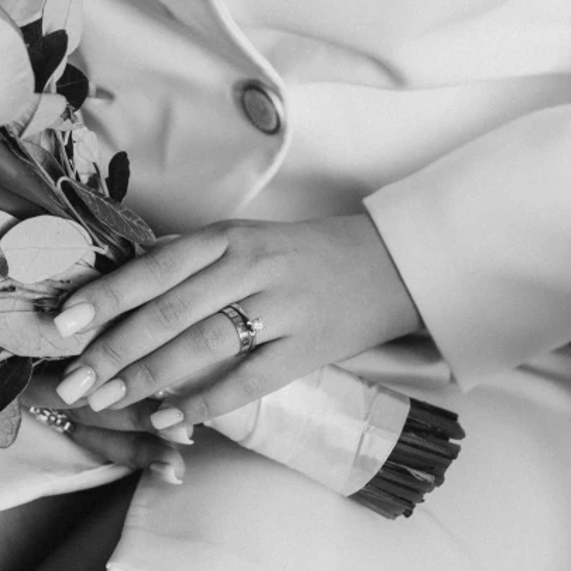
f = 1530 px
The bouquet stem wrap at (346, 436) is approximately 6 centimeters in width.
